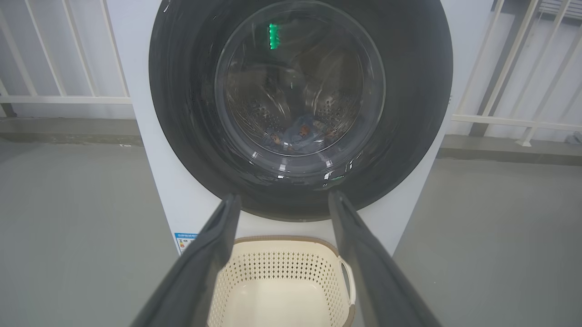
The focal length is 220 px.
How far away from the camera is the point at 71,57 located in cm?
98.1

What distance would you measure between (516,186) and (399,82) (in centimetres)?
121.8

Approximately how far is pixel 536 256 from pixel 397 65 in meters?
0.841

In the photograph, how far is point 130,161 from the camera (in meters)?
1.031

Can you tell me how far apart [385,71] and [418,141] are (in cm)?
13.6

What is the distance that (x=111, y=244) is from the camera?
640 millimetres

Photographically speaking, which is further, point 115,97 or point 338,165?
point 115,97

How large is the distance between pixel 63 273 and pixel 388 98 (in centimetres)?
87.2

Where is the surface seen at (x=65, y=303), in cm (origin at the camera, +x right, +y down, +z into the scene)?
(-52.3, 33.8, 47.9)

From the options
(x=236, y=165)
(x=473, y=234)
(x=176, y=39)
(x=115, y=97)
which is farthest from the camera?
(x=115, y=97)

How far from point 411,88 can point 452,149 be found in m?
1.222

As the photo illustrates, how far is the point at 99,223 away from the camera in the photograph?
704 mm

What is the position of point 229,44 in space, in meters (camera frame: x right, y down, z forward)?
(-0.099, -0.184, 0.356)

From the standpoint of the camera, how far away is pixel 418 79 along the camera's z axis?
1.145 ft

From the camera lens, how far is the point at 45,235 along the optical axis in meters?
0.638

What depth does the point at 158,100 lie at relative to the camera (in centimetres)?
35.8

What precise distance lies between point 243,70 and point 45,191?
100.5 cm

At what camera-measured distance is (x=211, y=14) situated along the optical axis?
313 mm

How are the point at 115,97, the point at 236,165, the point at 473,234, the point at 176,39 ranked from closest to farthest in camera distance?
the point at 176,39, the point at 236,165, the point at 473,234, the point at 115,97

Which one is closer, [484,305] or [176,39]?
[176,39]

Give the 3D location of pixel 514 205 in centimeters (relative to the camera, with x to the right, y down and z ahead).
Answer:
(97.1, 20.2, 92.2)

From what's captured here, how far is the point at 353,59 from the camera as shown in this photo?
385mm

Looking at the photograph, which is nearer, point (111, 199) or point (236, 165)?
point (236, 165)
